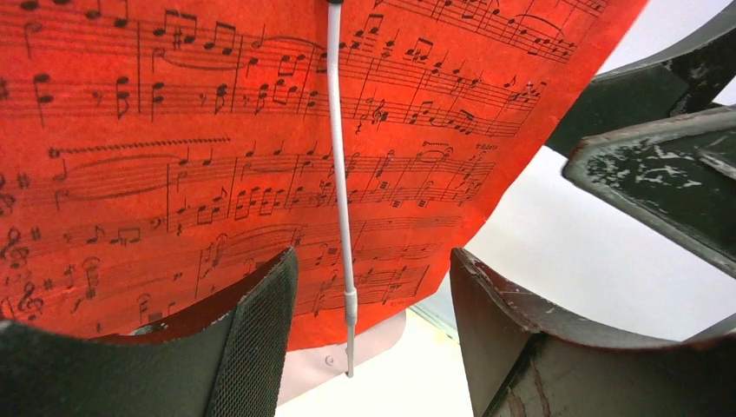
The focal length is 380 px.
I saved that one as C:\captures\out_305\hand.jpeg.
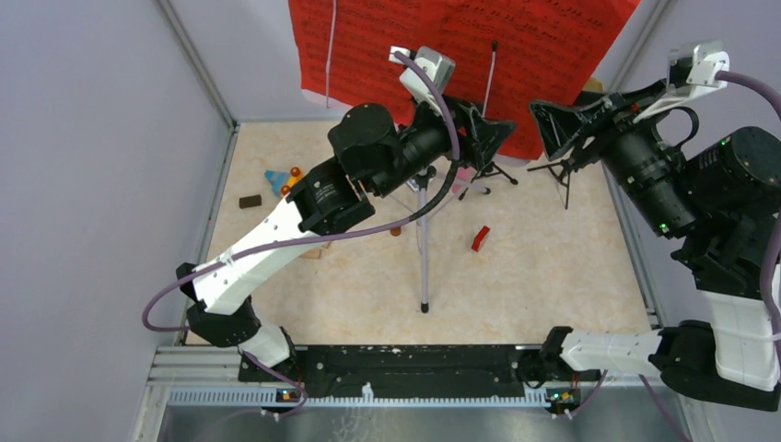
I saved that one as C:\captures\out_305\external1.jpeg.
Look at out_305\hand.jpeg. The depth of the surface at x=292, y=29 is 8.8cm.
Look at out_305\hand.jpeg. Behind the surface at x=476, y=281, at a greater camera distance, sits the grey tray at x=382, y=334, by 11.6cm.
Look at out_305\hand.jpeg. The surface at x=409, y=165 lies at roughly 15.0cm from the camera.
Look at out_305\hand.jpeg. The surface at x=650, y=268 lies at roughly 57.7cm from the camera.
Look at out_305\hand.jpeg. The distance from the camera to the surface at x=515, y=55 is 13.6cm.
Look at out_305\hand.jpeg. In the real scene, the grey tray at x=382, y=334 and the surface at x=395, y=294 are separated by 3.0cm, point to point.
